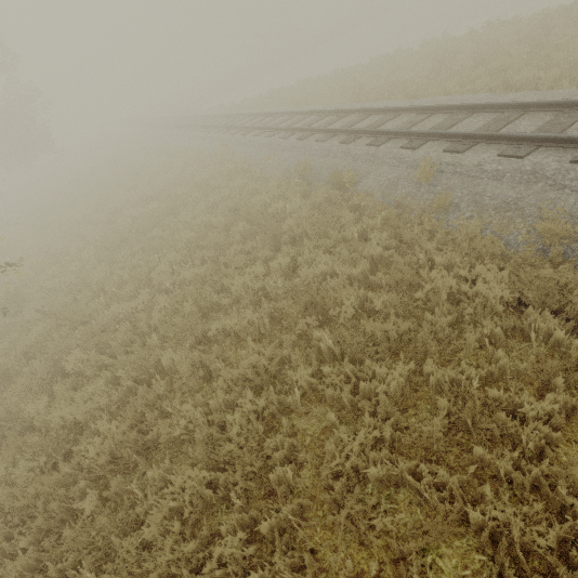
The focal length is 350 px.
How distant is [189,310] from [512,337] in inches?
203

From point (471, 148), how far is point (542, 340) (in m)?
4.81

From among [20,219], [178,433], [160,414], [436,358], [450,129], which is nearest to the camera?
[436,358]

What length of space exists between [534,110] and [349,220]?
4.53m

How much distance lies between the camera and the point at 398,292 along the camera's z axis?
5188 mm

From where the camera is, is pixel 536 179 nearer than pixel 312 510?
No

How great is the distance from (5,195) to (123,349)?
32229 millimetres

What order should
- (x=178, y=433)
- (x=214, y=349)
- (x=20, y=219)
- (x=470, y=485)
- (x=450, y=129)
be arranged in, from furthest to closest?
(x=20, y=219), (x=450, y=129), (x=214, y=349), (x=178, y=433), (x=470, y=485)

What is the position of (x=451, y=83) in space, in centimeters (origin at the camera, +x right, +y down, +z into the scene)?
(534, -672, 1194)

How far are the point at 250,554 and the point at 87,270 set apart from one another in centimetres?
891

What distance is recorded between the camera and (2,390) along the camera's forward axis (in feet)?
23.4

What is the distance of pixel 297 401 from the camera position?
4.48m

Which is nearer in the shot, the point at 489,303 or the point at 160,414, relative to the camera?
the point at 489,303

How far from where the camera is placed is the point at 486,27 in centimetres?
1674

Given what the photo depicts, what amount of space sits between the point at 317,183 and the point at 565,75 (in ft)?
22.2

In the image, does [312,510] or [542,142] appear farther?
[542,142]

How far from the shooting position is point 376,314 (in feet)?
18.3

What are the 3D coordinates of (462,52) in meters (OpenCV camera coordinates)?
(7.43, -10.12, 15.67)

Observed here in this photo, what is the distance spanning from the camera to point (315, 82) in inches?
836

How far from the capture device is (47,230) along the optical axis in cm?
1520

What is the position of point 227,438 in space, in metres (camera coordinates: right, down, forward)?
(-0.80, 1.96, 4.40)
